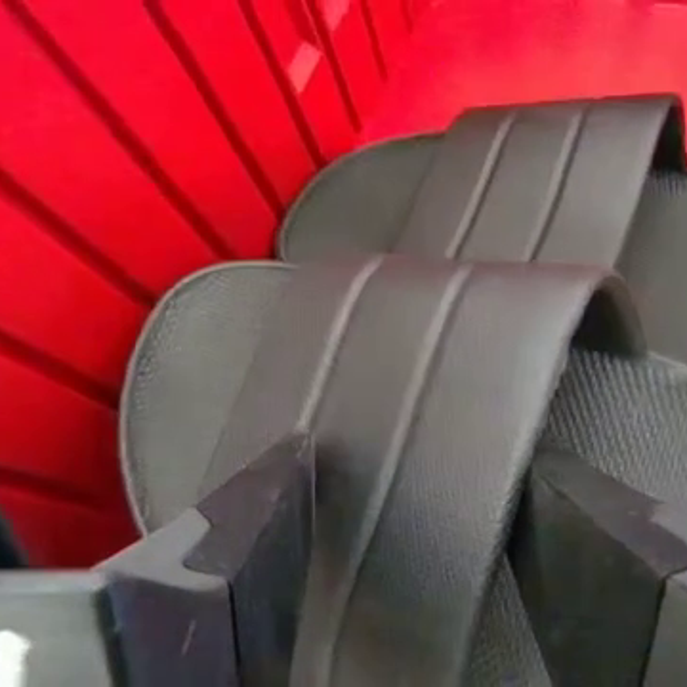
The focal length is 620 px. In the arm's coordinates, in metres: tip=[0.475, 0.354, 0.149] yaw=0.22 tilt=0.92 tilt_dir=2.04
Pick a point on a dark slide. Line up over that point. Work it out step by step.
Dark slide: at (405, 382)
Where the gripper would land: (410, 457)
Offset right in the picture ≈ 0.003 m
Offset up in the picture ≈ 0.008 m
Picture right, in the arm's axes = (cos(yaw), sin(yaw)) = (cos(0.22), sin(0.22)) = (0.976, 0.218)
Picture up, in the arm's axes = (-sin(yaw), cos(yaw)) = (-0.218, 0.976)
Move = offset right × picture right + offset up × picture up = 0.003 × (0.976, 0.218) + 0.008 × (-0.218, 0.976) = (0.001, 0.008) m
New position = tip + move = (0.475, 0.354) + (0.001, 0.008) = (0.476, 0.362) m
Distance to move = √(0.001² + 0.008²) = 0.008 m
Already lined up (within 0.02 m)? 0.008 < 0.02, so yes
